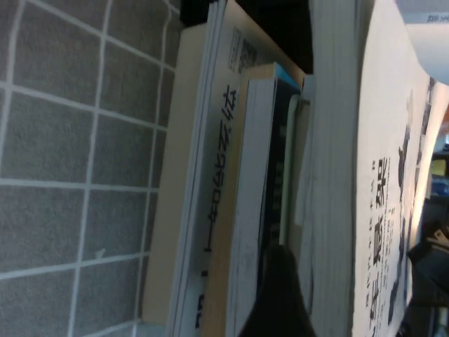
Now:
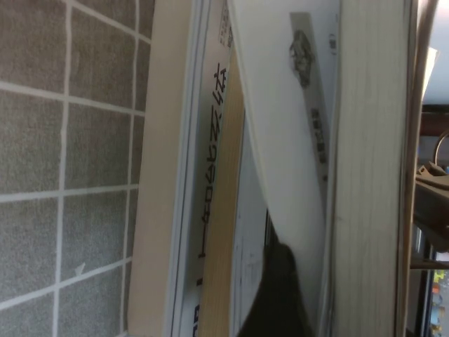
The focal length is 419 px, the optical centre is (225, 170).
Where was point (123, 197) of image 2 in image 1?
[143, 198]
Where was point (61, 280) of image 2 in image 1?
[82, 260]
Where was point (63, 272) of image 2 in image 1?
[85, 253]
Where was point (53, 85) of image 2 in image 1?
[86, 99]
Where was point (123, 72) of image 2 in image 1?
[148, 93]
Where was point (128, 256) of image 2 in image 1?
[145, 250]
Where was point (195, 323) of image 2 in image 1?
[199, 310]
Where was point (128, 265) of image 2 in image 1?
[145, 259]
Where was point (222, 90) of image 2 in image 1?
[231, 108]
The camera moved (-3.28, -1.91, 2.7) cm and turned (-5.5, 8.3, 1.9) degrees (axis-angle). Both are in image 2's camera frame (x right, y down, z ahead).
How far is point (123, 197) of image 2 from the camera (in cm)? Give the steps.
In image 1: (143, 198)
Lens distortion: small
Corrected for the turn = (143, 198) rotated by (5.5, -8.3, -1.9) degrees = (78, 162)
Parallax in x = 78 - 123 = -45 px
Pixels from centre = 78 - 225 = -147 px
Depth = (focal length × move right - pixels from centre × move ahead) / parallax = (419 × (-3.28) - (-147) × 2.7) / (-45) = (-1374.32 - (-396.9)) / (-45) = -977.42 / (-45) = 21.7 cm
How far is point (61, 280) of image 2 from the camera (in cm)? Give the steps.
In image 1: (82, 260)
Lens distortion: small
Corrected for the turn = (82, 260) rotated by (5.5, -8.3, -1.9) degrees = (16, 229)
Parallax in y = 229 - 280 = -51 px
Pixels from centre = 229 - 170 = 59 px
Depth = (focal length × move down - pixels from centre × move ahead) / parallax = (419 × (-1.91) - 59 × 2.7) / (-51) = (-800.29 - 159.3) / (-51) = -959.59 / (-51) = 18.8 cm
